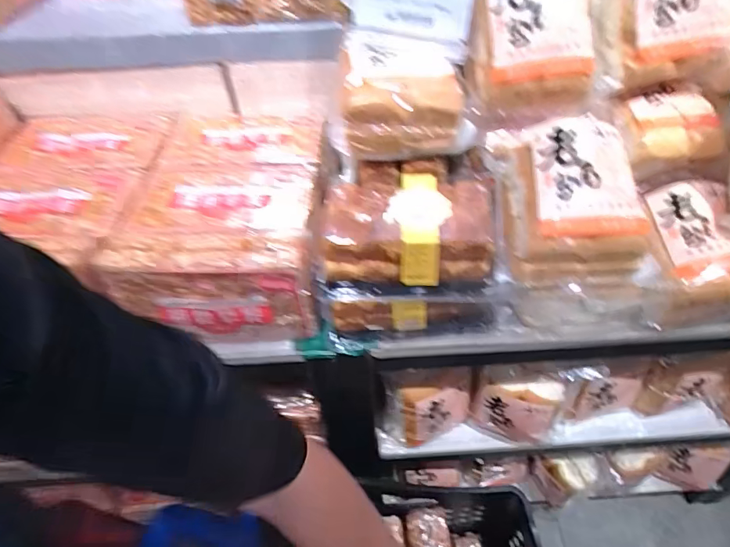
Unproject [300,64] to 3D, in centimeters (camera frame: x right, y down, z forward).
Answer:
(-9.7, -31.7, 71.9)

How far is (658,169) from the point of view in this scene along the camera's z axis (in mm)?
601

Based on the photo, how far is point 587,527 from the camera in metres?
1.212

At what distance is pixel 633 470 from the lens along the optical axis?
976 millimetres

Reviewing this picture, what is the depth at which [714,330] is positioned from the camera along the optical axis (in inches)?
23.18

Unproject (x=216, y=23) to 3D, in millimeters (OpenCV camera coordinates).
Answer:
(-210, -357, 684)

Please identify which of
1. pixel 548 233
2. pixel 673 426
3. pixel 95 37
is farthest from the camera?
pixel 673 426

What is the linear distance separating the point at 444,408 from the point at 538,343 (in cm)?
25.5

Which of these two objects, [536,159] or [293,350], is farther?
[293,350]

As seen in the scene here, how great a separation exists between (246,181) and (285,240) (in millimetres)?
157

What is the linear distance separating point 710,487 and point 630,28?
112.7 cm

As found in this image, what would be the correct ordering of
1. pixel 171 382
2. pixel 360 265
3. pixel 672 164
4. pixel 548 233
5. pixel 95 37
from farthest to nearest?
pixel 95 37 → pixel 672 164 → pixel 360 265 → pixel 548 233 → pixel 171 382

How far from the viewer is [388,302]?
547mm

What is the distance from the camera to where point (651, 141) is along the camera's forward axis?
0.588 metres

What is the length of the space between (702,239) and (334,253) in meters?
0.442

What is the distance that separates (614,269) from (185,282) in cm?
48.2

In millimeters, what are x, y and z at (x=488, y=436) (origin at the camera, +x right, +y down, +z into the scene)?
(237, 312, 878)

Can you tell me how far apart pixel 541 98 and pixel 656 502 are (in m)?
1.208

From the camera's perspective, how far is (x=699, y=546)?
1.154m

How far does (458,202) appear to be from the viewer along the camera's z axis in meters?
0.544

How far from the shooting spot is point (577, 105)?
56.8 centimetres

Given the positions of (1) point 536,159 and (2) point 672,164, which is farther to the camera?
(2) point 672,164

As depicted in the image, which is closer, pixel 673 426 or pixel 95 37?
pixel 95 37
